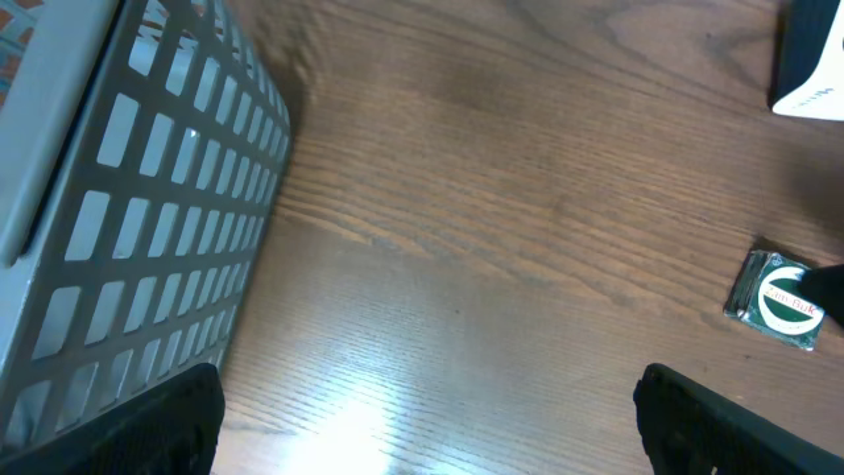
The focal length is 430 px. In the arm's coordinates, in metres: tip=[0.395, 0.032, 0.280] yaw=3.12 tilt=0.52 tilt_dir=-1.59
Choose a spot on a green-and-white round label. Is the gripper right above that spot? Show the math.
Green-and-white round label: pixel (793, 316)
Where the gripper would land: (424, 297)
Error right in the picture: about 0.306 m
Error up in the picture: about -0.010 m
Picture right, in the arm's axes = (cos(yaw), sin(yaw)) = (cos(3.12), sin(3.12)) = (-1.000, 0.022)
Picture up, in the arm's axes = (-sin(yaw), cos(yaw)) = (-0.022, -1.000)
Move = error right * picture right + error up * picture up = 0.306 * (-1.000, 0.022) + (-0.010) * (-0.022, -1.000) = (-0.306, 0.017) m
Goal = tip + move = (0.395, 0.032) + (-0.306, 0.017) = (0.089, 0.049) m
Distance to move = sqrt((-0.306)^2 + 0.017^2) = 0.306 m
Lined up (within 0.02 m)? 0.306 >= 0.02, so no
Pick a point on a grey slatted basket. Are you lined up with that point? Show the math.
Grey slatted basket: pixel (145, 162)
Where the gripper would land: (424, 297)
Error right in the picture: about -0.122 m
Error up in the picture: about 0.071 m
Picture right, in the arm's axes = (cos(yaw), sin(yaw)) = (cos(3.12), sin(3.12)) = (-1.000, 0.022)
Picture up, in the arm's axes = (-sin(yaw), cos(yaw)) = (-0.022, -1.000)
Move = error right * picture right + error up * picture up = -0.122 * (-1.000, 0.022) + 0.071 * (-0.022, -1.000) = (0.120, -0.074) m
Goal = tip + move = (0.395, 0.032) + (0.120, -0.074) = (0.515, -0.042) m
Distance to move = sqrt(0.120^2 + (-0.074)^2) = 0.141 m
Lined up (within 0.02 m)? 0.141 >= 0.02, so no
